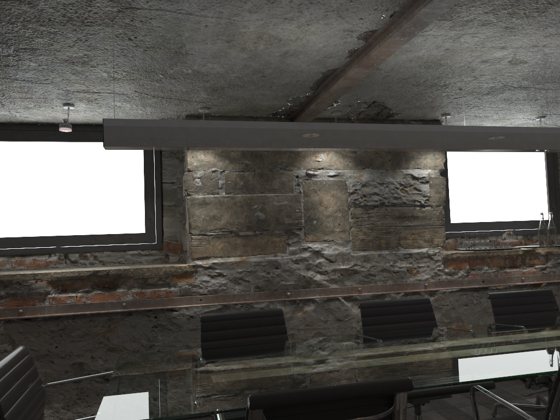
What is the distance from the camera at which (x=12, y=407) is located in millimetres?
1667

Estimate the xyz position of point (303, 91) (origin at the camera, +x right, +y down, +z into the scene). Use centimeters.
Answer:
(15, -74, 304)

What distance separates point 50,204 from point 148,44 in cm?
193

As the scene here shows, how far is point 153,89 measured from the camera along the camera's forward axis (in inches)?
114

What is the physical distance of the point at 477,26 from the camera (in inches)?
84.8

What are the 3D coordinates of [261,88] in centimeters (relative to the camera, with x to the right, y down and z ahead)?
(-11, -74, 294)

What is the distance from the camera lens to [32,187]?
360 centimetres

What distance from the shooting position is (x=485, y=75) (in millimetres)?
2844

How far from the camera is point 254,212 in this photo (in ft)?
11.7

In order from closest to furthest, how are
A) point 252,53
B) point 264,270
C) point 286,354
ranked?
point 286,354 → point 252,53 → point 264,270

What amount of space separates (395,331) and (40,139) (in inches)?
112

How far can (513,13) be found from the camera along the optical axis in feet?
6.71

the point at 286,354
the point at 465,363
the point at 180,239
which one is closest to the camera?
the point at 465,363

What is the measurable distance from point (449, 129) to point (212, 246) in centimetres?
189

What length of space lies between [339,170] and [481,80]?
1.22 m

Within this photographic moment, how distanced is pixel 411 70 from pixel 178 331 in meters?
2.28

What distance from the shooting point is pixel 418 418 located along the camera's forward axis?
8.90 feet

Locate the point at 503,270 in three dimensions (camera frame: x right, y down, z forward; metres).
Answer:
(1.85, 0.50, 4.02)

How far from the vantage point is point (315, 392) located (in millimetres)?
1308

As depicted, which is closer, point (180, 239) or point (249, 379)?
point (249, 379)

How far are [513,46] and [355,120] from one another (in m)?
1.52

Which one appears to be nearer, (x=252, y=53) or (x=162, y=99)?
(x=252, y=53)

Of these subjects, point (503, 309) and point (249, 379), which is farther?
point (503, 309)
